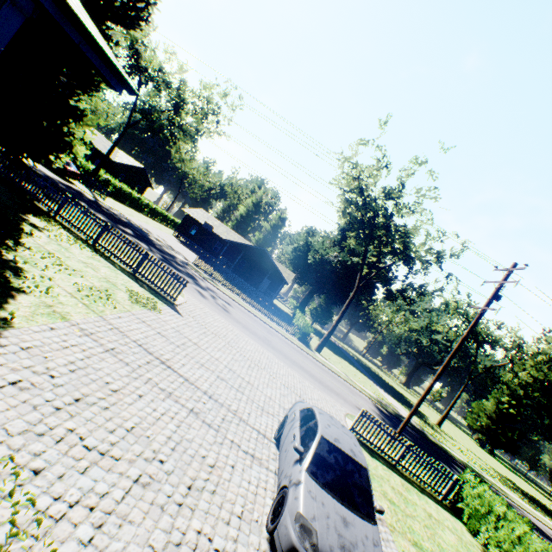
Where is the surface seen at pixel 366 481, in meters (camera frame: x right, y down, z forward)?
(1.90, 4.35, 5.83)

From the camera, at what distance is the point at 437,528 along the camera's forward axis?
9.58 m

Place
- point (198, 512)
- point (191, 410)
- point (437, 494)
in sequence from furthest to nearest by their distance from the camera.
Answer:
1. point (437, 494)
2. point (191, 410)
3. point (198, 512)

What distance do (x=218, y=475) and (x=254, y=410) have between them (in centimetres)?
347

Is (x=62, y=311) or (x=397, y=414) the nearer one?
(x=62, y=311)

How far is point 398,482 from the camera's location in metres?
11.1

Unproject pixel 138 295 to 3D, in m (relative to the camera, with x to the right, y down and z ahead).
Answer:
(-5.57, 0.79, 11.17)

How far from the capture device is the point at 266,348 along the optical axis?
17000mm

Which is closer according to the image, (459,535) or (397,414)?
(459,535)

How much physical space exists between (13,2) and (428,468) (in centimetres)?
1743

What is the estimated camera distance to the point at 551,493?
72.2 metres

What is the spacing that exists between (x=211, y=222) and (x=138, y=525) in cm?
4684

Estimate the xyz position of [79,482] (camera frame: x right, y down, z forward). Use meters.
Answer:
(-2.65, 2.79, 3.73)

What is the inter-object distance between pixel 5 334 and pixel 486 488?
17.3m

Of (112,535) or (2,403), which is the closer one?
(112,535)

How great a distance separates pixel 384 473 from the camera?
11.0 meters

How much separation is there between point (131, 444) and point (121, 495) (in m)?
0.93

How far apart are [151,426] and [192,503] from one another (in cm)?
162

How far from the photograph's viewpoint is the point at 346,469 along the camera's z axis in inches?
227

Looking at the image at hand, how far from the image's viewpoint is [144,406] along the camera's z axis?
5.81m

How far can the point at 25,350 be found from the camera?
5145mm

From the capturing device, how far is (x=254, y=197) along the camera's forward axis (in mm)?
78938

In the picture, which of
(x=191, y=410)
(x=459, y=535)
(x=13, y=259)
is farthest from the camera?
(x=459, y=535)
